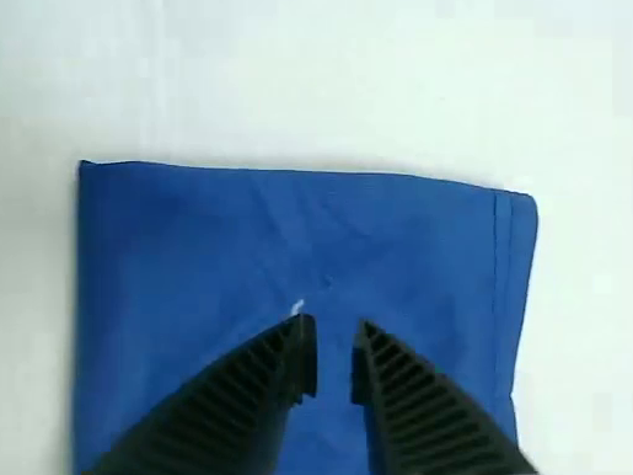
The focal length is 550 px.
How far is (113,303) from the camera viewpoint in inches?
7.81

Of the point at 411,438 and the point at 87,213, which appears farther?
the point at 87,213

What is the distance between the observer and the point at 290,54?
221mm

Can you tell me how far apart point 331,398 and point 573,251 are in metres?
0.12

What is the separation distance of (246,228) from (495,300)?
0.336ft

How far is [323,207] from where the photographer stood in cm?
21.5

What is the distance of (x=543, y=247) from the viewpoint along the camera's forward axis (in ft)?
0.76

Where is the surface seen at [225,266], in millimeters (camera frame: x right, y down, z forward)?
(-34, 11, 211)

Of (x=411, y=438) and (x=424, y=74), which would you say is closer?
(x=411, y=438)

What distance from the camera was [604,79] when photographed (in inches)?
9.11

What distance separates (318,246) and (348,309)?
2.8 centimetres

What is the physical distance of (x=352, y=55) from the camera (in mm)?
223

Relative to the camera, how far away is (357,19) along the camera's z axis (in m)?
0.22

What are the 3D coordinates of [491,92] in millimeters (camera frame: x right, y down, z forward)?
(72, -60, 228)

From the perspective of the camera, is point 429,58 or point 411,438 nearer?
point 411,438

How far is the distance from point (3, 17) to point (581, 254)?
24.6 cm

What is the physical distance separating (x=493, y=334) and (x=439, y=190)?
0.202ft

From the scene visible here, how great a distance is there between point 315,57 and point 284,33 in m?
0.01

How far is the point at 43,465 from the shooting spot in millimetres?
213

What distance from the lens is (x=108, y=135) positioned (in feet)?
0.71

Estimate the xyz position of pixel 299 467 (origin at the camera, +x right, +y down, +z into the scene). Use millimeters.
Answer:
(-7, 89, 214)
